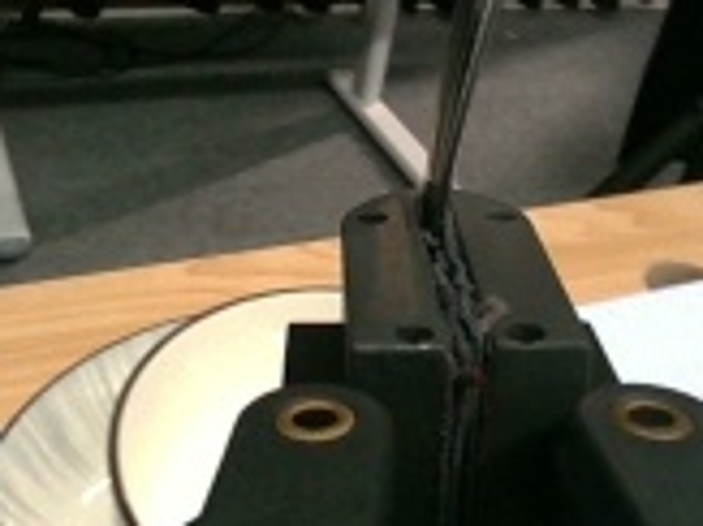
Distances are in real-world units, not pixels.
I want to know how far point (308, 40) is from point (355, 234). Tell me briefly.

Roughly 2.18 metres.

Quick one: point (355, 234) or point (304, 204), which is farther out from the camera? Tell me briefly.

Point (304, 204), by depth.

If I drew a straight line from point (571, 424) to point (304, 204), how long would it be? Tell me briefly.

~1.56 metres

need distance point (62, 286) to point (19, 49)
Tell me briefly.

The distance is about 1.72 metres.

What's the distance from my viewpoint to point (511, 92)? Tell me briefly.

Roughly 2.11 metres.

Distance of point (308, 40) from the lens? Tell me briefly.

2.22 metres from the camera.

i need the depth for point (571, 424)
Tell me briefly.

Around 0.08 metres.

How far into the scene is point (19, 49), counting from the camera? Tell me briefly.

Looks like 1.94 metres.

